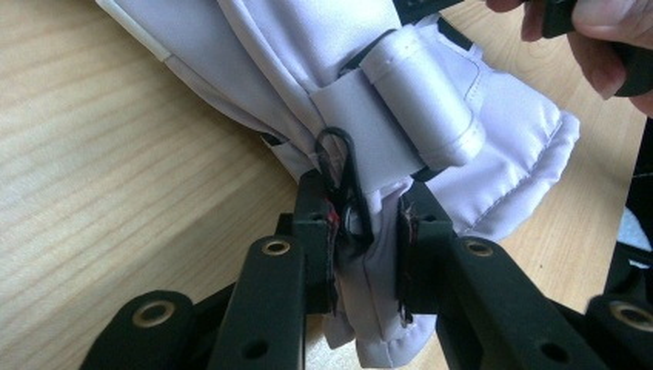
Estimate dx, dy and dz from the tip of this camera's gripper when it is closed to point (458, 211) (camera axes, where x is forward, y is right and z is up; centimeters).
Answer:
(1.8, 4.2, -0.3)

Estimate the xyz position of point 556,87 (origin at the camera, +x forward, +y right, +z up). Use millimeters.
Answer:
(250, 173, 74)

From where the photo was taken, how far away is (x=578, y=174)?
0.730ft

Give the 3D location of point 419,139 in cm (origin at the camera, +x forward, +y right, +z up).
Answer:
(7.7, 2.1, 1.1)

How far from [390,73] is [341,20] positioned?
0.018 metres

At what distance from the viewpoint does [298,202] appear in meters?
0.084

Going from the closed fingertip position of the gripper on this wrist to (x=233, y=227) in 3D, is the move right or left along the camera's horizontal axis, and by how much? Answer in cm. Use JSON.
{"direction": "left", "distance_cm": 4.2}

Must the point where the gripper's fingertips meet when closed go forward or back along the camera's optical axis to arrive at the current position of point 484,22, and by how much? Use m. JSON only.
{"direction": "forward", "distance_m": 0.123}

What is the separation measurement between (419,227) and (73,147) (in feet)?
0.344

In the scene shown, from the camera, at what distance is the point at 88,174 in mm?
102

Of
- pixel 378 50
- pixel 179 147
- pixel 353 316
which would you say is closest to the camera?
pixel 378 50

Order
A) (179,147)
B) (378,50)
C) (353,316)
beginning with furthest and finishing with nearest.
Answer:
(179,147)
(353,316)
(378,50)

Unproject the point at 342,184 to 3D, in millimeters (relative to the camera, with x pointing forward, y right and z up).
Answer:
(86, 4, 0)

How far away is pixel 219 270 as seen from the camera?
10.9 cm

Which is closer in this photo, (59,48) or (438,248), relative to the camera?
(438,248)

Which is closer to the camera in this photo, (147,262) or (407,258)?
(407,258)

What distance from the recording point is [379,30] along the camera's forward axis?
3.17 inches

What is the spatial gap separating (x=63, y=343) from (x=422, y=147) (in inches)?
4.10

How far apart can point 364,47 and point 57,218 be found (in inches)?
3.82

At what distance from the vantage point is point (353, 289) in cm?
9.1

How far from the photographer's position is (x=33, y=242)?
3.57 inches

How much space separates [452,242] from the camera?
75 mm

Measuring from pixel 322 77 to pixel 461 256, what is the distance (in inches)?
2.01

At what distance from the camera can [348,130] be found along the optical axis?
0.264 ft

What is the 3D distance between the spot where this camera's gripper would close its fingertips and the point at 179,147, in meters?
0.064

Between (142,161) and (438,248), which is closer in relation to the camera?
(438,248)
